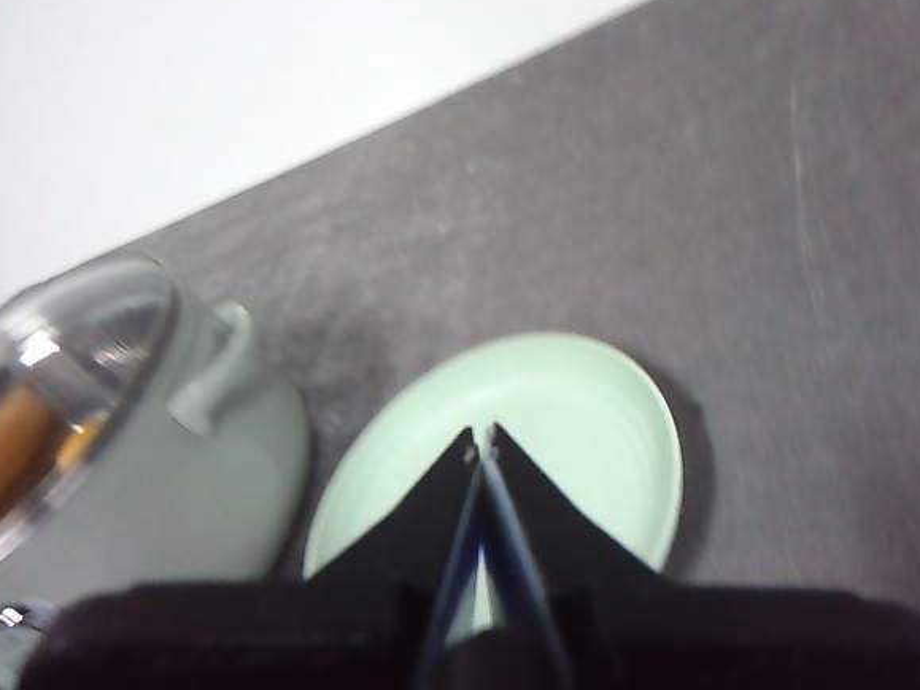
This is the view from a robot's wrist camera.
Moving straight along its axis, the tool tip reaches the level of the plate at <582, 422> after 8.4 in.
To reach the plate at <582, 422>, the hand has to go right.
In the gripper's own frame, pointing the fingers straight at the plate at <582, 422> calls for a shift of 2.1 in right and 4.8 in down.
